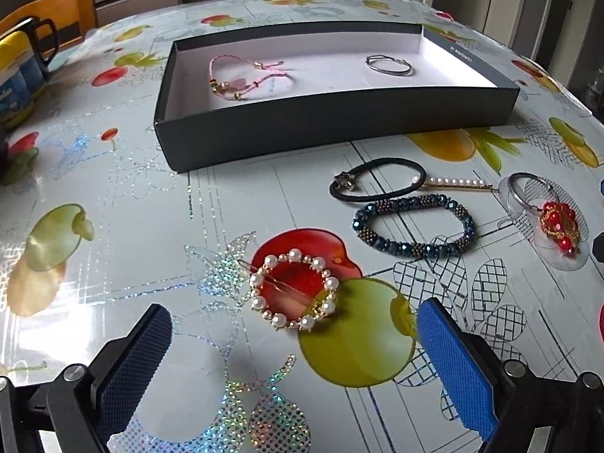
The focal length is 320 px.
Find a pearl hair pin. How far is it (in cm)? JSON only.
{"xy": [324, 308], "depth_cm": 13.1}
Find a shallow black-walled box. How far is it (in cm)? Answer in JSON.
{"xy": [330, 101], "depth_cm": 18.4}
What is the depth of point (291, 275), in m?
0.149
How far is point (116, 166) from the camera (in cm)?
20.5
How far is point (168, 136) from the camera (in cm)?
17.2
